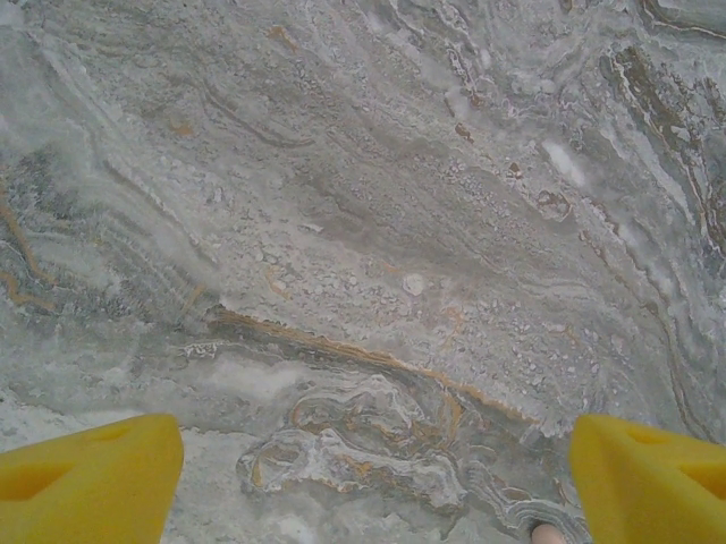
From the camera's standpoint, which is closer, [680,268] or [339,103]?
[339,103]

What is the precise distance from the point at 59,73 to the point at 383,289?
0.16 meters

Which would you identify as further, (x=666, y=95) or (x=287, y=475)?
(x=666, y=95)

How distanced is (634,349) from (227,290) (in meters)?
0.22

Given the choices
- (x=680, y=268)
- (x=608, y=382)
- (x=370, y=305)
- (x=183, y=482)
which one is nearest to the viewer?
(x=183, y=482)

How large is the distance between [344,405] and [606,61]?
247 mm

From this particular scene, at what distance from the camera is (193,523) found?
6.70 inches

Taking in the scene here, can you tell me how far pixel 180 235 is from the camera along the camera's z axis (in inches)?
7.03

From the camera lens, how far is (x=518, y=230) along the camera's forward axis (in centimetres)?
23.0

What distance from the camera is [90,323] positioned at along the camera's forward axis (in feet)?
0.54

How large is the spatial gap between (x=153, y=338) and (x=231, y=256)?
0.143 ft

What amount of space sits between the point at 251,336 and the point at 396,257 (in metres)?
0.07

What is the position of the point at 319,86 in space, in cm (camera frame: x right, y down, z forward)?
(-2.3, -8.5, 20.3)

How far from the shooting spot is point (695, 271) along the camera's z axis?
0.27m

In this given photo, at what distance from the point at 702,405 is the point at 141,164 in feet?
1.06

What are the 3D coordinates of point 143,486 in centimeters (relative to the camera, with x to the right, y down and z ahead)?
(-4.0, 3.8, 7.8)

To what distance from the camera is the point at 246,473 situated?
17.8cm

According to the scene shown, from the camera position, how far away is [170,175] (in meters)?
0.18

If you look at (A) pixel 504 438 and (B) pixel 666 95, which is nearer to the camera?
(A) pixel 504 438

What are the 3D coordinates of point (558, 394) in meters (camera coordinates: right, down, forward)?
(0.098, 0.063, 0.229)

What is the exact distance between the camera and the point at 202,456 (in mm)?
173

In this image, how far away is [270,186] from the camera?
0.19m

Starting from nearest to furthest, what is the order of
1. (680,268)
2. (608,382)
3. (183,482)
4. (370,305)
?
(183,482)
(370,305)
(608,382)
(680,268)
